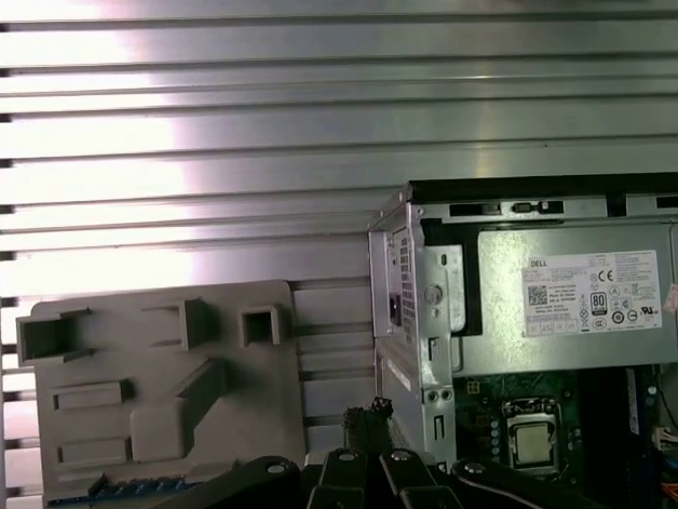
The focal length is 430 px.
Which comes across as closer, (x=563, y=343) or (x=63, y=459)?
(x=563, y=343)

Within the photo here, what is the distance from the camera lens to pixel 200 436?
0.358 meters

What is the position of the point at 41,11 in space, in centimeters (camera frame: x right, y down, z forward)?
(-26.2, -21.4, 37.5)

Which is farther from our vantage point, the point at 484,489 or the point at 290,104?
the point at 290,104

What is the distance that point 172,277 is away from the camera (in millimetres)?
369

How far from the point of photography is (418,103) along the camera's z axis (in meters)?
0.390

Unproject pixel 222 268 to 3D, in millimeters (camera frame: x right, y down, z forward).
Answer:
(-101, 12, 371)

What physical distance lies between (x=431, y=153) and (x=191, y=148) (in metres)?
0.213

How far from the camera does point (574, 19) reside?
1.317 ft

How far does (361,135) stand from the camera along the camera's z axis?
385 millimetres

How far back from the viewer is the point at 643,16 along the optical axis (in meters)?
0.406

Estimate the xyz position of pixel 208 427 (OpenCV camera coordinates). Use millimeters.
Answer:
(-110, 146, 358)

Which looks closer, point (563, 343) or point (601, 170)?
point (563, 343)

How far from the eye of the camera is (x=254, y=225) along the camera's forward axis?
37.5 centimetres

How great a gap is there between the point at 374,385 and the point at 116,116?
32.8 cm

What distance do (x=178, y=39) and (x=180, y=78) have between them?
3.5 cm

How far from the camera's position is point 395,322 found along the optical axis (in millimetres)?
334

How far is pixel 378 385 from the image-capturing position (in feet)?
1.192

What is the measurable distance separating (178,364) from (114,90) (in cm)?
24.6

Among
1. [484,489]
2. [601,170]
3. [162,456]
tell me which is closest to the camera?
[484,489]

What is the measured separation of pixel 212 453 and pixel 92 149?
28.1 cm

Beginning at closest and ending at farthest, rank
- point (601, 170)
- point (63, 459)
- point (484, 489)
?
point (484, 489) < point (63, 459) < point (601, 170)

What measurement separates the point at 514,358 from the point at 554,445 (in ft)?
0.650
